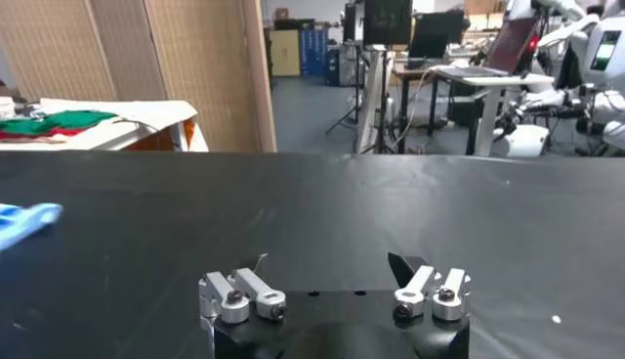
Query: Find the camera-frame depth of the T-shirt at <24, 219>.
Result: Roughly 16.9 in.
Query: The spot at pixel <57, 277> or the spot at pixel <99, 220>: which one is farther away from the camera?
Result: The spot at pixel <99, 220> is further away.
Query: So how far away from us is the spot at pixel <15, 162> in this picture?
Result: Roughly 26.8 in.
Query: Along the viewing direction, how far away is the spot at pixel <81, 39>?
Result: 73.9 in from the camera.
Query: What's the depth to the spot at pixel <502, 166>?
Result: Estimated at 21.5 in.
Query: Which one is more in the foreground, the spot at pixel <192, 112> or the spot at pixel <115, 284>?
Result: I'd say the spot at pixel <115, 284>.
